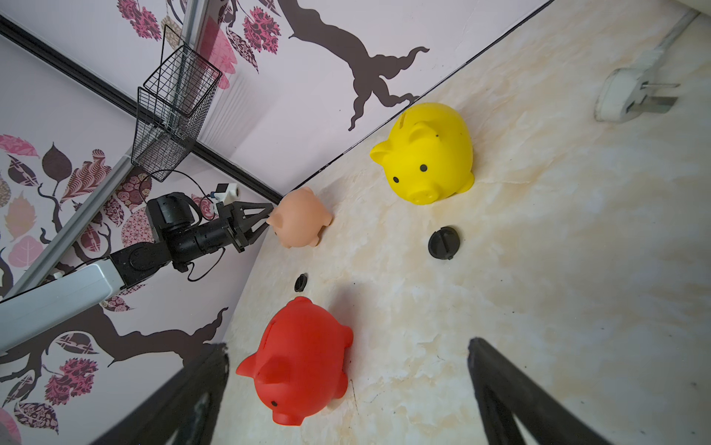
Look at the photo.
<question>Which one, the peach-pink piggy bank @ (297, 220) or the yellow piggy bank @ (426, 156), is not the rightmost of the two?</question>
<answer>the peach-pink piggy bank</answer>
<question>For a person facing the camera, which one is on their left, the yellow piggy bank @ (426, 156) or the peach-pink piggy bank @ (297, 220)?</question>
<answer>the yellow piggy bank</answer>
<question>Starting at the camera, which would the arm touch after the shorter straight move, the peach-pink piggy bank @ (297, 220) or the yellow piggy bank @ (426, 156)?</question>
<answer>the yellow piggy bank</answer>
